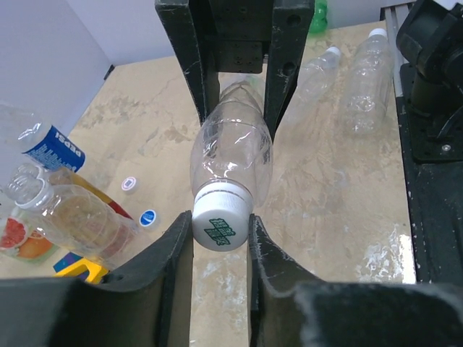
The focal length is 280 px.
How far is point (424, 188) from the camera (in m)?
0.346
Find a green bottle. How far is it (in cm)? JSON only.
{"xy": [319, 24], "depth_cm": 58.8}
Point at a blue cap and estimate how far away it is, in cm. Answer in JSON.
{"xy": [148, 216], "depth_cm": 43.8}
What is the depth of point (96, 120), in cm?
67.9
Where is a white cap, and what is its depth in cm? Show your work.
Location: (224, 205)
Edge pixels: (215, 250), (227, 182)
Size in pixels = sqrt((227 - 215)^2 + (250 - 182)^2) = 69 px
True size: about 3.5 cm
Depth = focal length * true size / size in pixels = 280 * 3.5 / 69 = 14.2 cm
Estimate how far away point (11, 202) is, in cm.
40.7
